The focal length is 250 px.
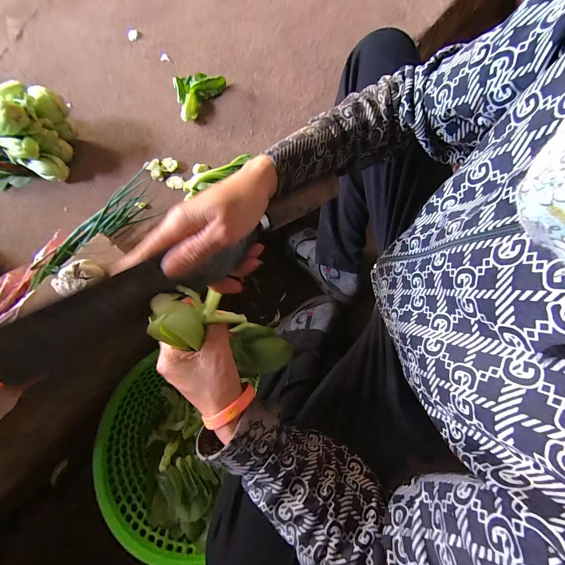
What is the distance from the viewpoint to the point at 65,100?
621 millimetres

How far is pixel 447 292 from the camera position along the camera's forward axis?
20.1 cm

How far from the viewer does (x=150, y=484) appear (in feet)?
1.664

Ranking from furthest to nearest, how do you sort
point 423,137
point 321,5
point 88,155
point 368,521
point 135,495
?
point 321,5 → point 88,155 → point 135,495 → point 423,137 → point 368,521

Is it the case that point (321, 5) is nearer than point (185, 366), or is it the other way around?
point (185, 366)

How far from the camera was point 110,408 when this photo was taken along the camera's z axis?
1.529 ft

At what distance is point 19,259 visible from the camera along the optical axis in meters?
0.513

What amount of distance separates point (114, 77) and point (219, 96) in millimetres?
273

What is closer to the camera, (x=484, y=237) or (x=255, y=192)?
(x=484, y=237)

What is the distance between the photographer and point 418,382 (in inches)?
9.09

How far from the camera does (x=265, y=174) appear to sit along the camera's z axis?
0.229 meters

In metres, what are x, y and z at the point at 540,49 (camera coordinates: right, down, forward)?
(0.174, -0.158, 0.169)

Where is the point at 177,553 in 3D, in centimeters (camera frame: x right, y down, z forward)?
(-17.8, 45.9, 42.4)

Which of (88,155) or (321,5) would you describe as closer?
(88,155)

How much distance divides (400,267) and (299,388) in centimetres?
24.3

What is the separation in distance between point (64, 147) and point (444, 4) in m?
0.999

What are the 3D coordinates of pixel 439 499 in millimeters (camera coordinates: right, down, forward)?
(114, 158, 182)

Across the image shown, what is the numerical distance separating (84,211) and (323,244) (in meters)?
0.529

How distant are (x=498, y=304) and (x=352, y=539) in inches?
9.32

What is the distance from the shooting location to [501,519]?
5.42 inches

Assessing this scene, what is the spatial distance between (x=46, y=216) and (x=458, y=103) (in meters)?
0.744

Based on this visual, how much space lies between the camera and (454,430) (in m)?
0.204

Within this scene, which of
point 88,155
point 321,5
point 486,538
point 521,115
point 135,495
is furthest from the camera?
point 321,5
